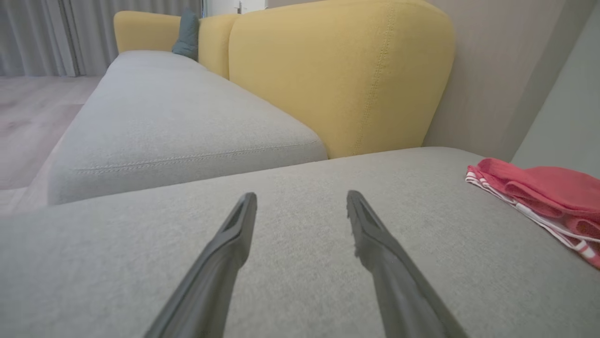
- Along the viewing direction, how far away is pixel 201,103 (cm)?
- 58.6 cm
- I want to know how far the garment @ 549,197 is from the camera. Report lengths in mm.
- 263 mm
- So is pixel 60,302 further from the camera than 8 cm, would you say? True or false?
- true
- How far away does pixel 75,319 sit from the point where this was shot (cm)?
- 12.4 cm
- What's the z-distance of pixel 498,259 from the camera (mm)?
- 202 mm
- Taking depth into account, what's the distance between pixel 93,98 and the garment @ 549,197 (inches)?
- 38.7 in
